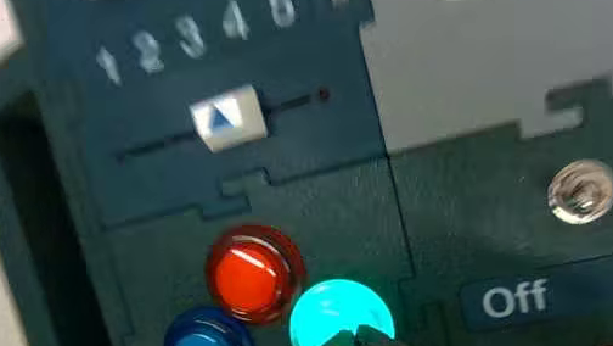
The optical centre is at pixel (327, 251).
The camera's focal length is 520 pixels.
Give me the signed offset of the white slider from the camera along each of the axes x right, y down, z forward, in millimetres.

(-28, -38, 145)

